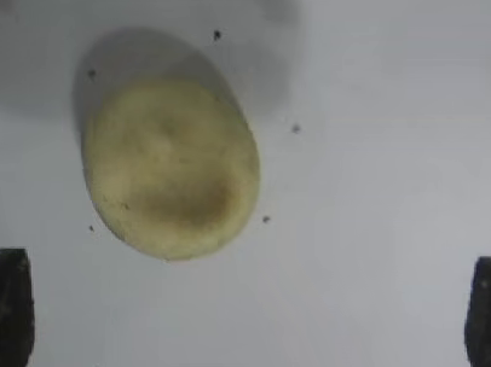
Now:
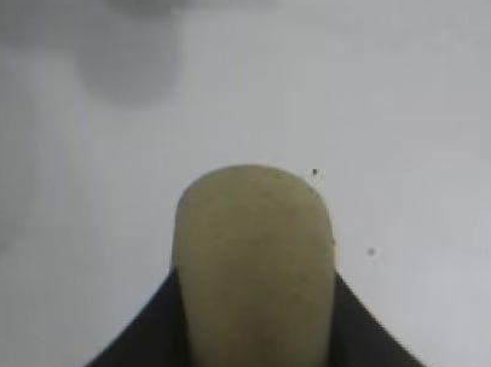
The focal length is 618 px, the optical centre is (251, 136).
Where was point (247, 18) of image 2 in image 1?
out of view
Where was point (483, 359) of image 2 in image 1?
[433, 229]
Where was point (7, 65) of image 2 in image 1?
out of view
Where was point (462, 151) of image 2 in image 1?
out of view
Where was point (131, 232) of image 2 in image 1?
out of view
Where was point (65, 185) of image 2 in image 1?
out of view
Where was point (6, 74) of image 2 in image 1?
out of view
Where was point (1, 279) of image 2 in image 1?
out of view
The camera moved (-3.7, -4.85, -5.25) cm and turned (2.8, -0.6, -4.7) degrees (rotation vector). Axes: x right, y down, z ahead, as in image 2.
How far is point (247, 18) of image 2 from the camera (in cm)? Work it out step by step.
Same point in image 1: out of view, so can't triangulate
Estimated depth ≈ 26.6 cm
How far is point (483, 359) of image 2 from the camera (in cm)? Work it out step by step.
Same point in image 1: (433, 229)
Lens distortion: small
Without the rotation = (433, 229) rotated by (-2.8, 0.6, 4.7) degrees = (432, 276)
Disparity in y = 276 - 359 = -83 px
Pixels from centre = 276 - 136 = 140 px
Depth = (focal length × move down - pixels from centre × move ahead) / disparity = (618 × (-4.85) - 140 × (-5.25)) / (-83) = (-2997.3 - (-735)) / (-83) = -2262.3 / (-83) = 27.3 cm
